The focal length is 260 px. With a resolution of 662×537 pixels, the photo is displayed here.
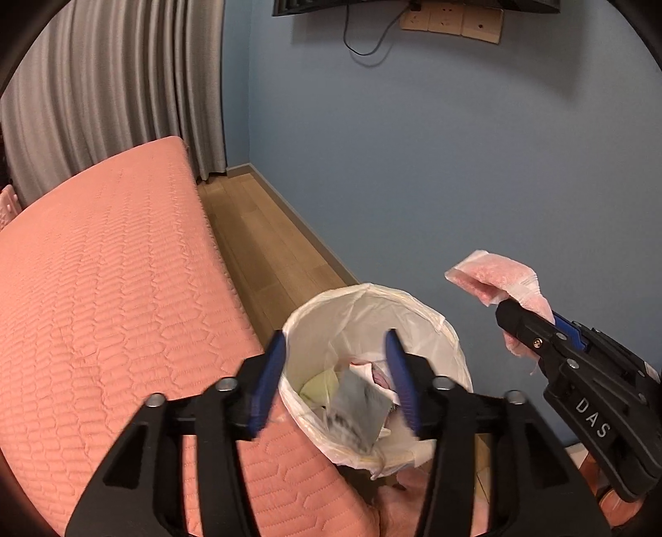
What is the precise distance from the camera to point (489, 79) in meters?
0.32

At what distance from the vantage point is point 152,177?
587 millimetres

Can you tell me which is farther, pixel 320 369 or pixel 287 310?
pixel 287 310

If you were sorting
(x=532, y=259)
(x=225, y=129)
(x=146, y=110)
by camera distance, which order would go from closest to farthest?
(x=532, y=259) → (x=146, y=110) → (x=225, y=129)

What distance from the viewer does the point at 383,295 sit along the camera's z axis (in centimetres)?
37.8

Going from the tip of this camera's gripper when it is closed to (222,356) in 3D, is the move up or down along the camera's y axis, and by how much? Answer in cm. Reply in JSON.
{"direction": "down", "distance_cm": 7.4}

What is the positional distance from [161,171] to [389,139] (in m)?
0.69

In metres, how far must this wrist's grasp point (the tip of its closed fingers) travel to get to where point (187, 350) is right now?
0.25

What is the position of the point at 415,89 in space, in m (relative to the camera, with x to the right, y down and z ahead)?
(0.189, -0.426, 0.466)

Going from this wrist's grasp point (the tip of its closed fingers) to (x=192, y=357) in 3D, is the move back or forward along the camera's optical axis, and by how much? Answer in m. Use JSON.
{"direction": "forward", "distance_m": 0.146}

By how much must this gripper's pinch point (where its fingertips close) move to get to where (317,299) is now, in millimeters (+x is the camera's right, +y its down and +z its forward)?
(-23, 6, 215)

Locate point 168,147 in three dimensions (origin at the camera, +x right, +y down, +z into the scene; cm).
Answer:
(-66.4, -49.1, 76.9)

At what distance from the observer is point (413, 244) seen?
2.271 ft

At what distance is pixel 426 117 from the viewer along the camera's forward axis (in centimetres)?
48.3

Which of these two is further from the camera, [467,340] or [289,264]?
[289,264]

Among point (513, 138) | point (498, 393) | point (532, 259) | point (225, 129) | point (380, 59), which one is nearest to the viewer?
point (513, 138)

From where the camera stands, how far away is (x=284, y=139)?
3.545 feet

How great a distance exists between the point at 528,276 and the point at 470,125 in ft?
1.45

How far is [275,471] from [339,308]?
0.25 m

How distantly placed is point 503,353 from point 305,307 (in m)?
0.55

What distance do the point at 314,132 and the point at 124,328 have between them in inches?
34.62

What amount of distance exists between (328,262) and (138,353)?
2.976 ft

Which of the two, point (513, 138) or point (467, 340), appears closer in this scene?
point (513, 138)

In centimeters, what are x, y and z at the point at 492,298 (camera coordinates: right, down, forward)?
(9.8, 1.7, 13.6)

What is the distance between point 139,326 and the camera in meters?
0.29

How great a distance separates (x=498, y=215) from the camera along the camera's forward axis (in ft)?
1.46

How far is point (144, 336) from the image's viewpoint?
10.95 inches
